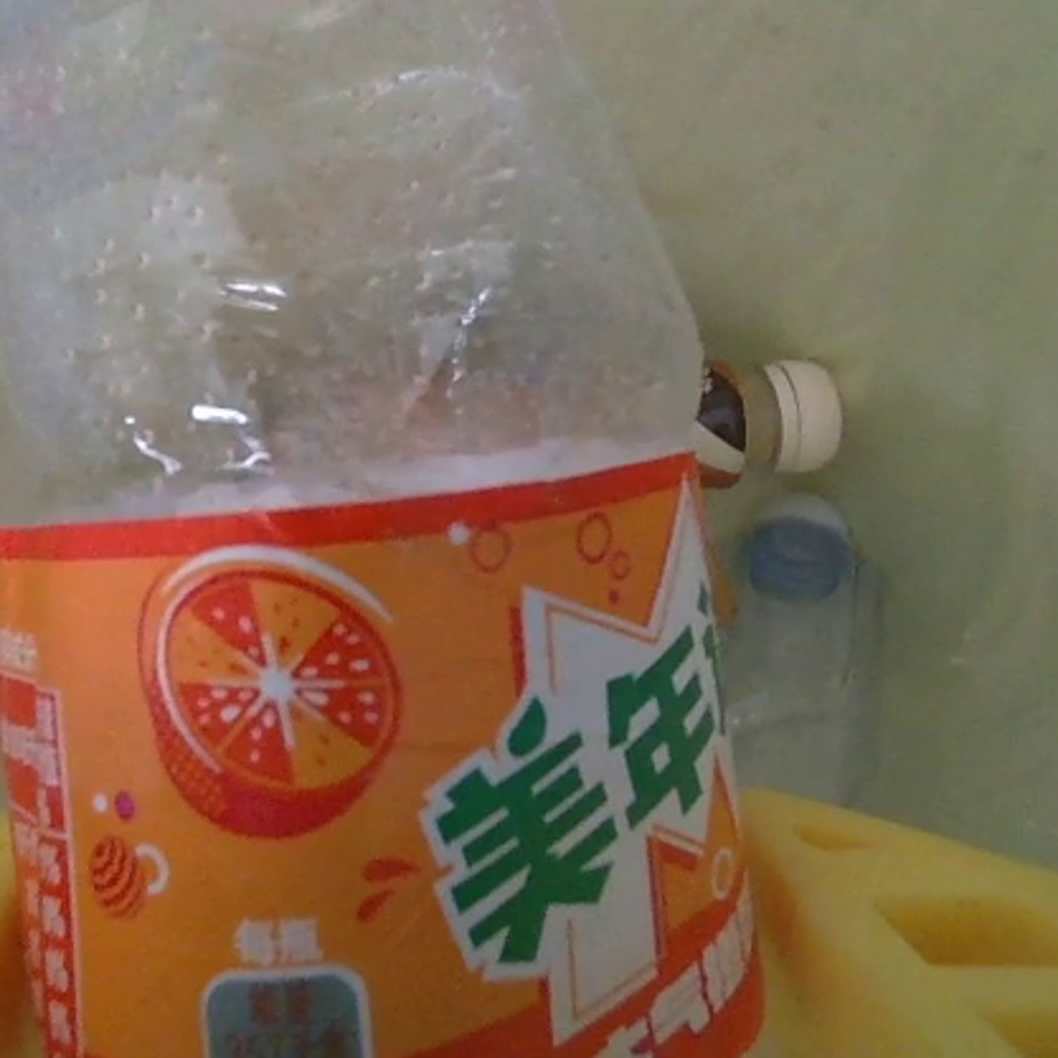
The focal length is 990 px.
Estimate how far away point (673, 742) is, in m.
0.064
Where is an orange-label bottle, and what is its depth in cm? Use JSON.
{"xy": [371, 782], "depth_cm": 5.5}
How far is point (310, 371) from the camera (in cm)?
7.0
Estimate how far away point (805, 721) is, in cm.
33.8
